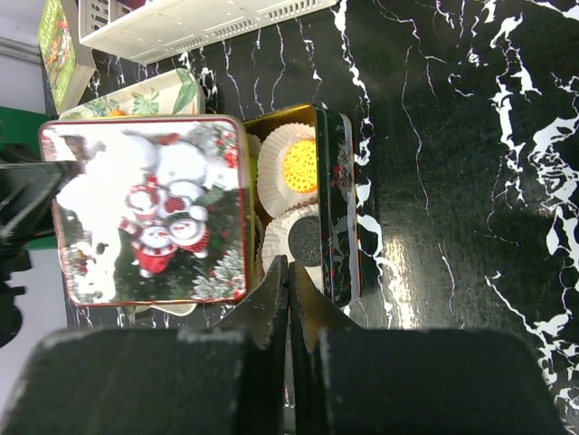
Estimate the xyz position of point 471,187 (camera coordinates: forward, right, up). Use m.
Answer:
(0.251, 0.127, 0.024)

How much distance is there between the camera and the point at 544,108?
0.223 meters

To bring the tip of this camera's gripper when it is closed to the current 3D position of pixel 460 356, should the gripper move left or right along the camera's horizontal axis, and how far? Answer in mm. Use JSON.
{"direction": "right", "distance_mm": 17}

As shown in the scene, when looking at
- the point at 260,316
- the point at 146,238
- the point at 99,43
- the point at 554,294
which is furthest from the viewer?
the point at 99,43

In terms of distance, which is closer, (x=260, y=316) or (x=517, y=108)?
(x=260, y=316)

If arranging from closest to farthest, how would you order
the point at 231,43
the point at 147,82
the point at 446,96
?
the point at 446,96
the point at 231,43
the point at 147,82

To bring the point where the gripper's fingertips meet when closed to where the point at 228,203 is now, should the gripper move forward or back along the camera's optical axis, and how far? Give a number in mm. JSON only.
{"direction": "forward", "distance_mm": 151}

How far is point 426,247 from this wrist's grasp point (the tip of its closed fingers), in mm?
161

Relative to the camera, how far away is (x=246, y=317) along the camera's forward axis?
85mm

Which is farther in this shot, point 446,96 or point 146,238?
point 146,238

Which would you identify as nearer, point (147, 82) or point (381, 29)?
point (381, 29)

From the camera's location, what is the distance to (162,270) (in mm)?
312

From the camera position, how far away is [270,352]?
0.060 meters

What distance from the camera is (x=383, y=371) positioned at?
0.031 m

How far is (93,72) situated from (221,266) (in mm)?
507

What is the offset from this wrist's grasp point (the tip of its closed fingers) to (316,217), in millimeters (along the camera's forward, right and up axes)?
(162, 22, 23)

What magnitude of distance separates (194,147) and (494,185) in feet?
0.744

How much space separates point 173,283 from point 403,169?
21.9cm

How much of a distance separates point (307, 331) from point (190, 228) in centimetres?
24.8

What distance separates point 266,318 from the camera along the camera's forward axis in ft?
0.276

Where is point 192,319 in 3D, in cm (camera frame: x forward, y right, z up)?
(45.9, -13.1, -12.7)

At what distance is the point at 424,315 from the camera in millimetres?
275

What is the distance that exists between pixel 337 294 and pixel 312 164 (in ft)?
0.374

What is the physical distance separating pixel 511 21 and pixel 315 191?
0.600 ft

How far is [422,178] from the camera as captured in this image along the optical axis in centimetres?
27.2

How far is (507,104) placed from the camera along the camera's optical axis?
0.770 feet

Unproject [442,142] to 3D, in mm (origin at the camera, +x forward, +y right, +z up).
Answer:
(261, 111, 58)
